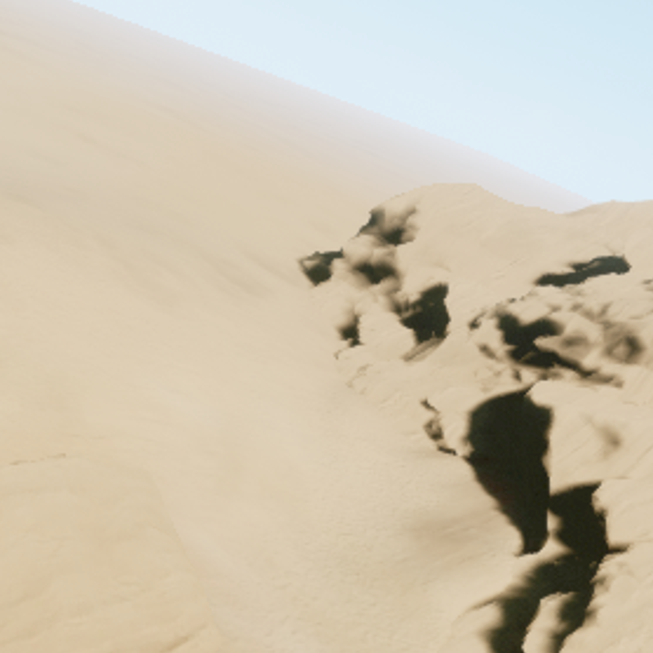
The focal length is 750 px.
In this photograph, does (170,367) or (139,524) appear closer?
(139,524)

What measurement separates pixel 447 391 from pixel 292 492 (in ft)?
65.0

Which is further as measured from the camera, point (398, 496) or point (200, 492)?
point (398, 496)

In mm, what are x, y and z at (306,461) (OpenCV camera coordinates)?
(-1234, 7646, 41449)

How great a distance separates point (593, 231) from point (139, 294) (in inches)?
1859

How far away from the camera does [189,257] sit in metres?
63.7

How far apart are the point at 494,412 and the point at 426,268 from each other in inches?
831

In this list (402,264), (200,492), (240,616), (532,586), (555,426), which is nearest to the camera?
(240,616)

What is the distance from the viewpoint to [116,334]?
38.6 metres

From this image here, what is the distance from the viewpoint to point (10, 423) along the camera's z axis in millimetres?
28561

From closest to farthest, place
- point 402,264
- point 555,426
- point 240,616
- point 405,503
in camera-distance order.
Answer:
point 240,616
point 405,503
point 555,426
point 402,264

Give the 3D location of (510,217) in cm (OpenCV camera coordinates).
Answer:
(1757, -1028, 7652)

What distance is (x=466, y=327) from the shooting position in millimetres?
60279

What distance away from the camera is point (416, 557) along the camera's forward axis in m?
36.7

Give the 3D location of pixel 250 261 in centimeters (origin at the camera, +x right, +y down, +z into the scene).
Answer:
(-837, -655, 7991)

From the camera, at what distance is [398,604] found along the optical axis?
32934 millimetres

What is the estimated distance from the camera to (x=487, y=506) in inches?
1710

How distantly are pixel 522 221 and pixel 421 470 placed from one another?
38069 mm

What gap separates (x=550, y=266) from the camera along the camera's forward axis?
69965mm

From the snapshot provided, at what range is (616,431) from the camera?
43.0 m

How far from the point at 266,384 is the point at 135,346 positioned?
1009cm

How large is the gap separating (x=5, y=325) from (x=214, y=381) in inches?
481
